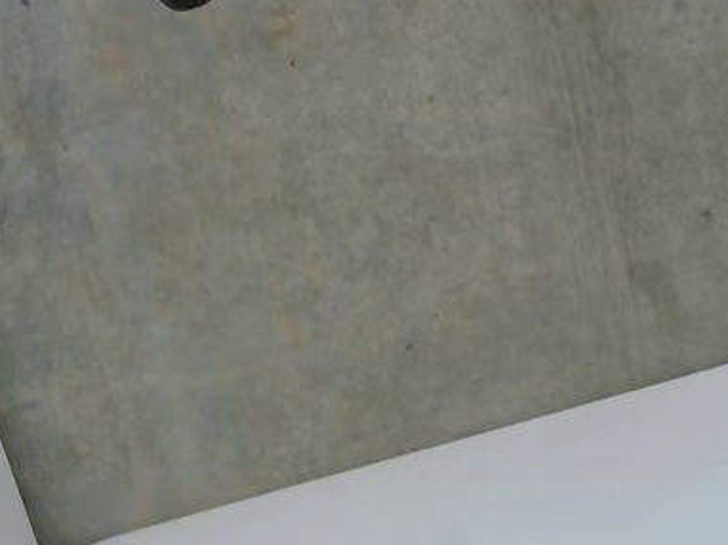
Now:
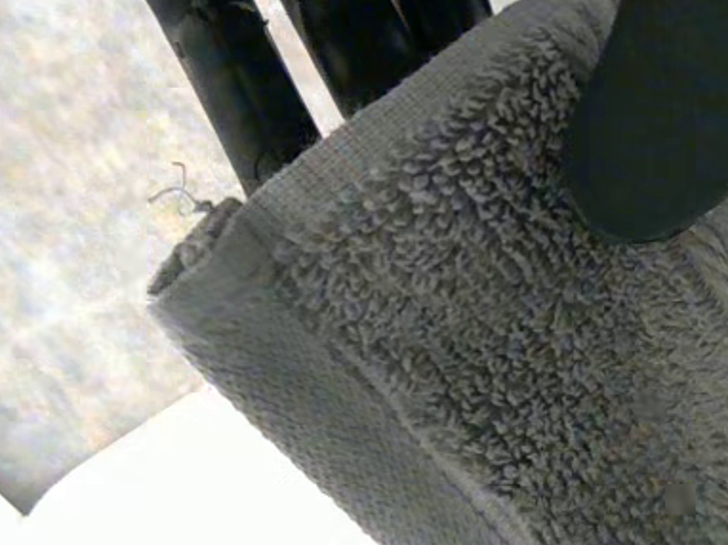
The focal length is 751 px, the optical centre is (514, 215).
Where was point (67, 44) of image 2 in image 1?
[256, 139]
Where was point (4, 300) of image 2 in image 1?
[116, 348]
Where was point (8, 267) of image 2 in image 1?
[131, 323]
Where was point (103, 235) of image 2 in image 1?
[221, 317]
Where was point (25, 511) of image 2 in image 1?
out of view
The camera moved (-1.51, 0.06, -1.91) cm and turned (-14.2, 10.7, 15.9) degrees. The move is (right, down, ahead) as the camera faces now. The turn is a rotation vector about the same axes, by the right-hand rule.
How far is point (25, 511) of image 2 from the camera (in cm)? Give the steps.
Match in image 1: out of view, so can't triangulate
Depth by eye: about 67.4 cm
